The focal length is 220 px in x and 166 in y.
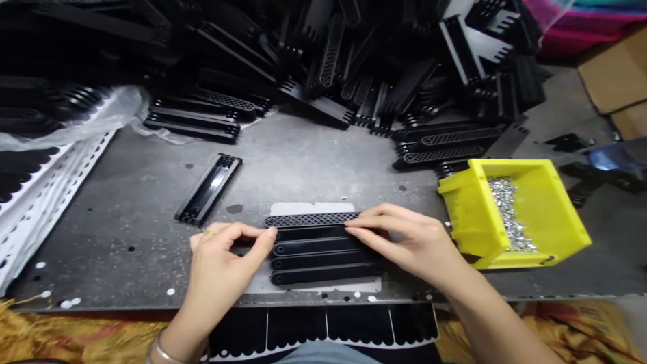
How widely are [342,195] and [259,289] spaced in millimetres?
200

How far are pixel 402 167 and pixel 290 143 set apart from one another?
18.8 centimetres

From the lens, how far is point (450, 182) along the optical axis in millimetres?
345

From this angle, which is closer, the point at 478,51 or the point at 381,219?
the point at 381,219

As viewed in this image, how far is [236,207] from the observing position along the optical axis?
287 millimetres

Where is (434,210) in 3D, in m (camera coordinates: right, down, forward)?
(0.165, 0.058, 0.349)

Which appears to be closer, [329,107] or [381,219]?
[381,219]

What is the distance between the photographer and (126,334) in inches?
10.74

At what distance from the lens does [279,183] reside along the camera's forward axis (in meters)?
0.315

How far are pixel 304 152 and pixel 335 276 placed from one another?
233 millimetres

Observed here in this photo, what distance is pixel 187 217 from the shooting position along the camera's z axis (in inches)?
10.01

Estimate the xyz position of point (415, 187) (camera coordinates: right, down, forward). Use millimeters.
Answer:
(141, 13, 361)

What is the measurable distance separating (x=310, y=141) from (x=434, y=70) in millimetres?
235

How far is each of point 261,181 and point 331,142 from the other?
0.143 metres

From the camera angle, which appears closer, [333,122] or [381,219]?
[381,219]

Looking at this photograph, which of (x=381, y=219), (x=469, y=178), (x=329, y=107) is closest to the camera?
(x=381, y=219)

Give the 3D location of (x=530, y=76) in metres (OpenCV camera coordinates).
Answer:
(0.329, -0.222, 0.412)

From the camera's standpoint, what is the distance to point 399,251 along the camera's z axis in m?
0.229

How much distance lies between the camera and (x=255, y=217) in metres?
0.286

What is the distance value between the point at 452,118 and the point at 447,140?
0.318 feet

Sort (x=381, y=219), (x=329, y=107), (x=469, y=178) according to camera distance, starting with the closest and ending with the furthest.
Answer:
(x=381, y=219) < (x=469, y=178) < (x=329, y=107)

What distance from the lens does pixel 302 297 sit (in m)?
0.258

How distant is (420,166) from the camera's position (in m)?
0.375
